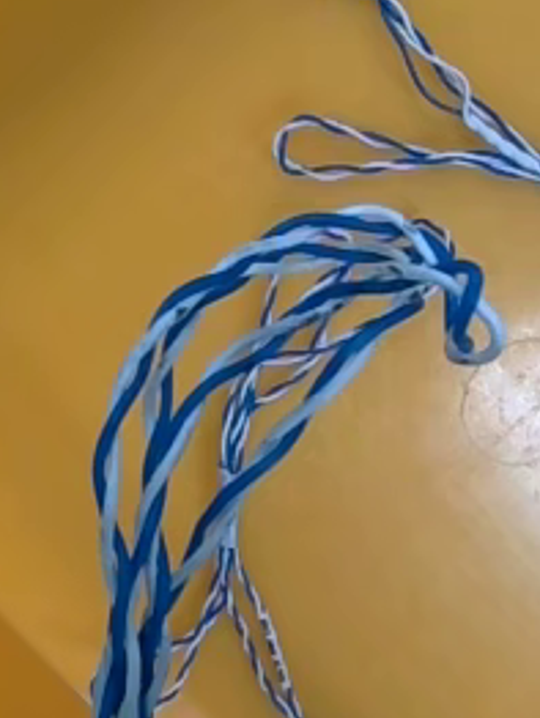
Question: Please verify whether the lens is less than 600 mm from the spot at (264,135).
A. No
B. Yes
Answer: B.

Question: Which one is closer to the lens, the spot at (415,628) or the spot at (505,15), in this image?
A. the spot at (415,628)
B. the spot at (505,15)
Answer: B.

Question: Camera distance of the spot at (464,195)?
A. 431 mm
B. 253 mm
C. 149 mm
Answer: B.

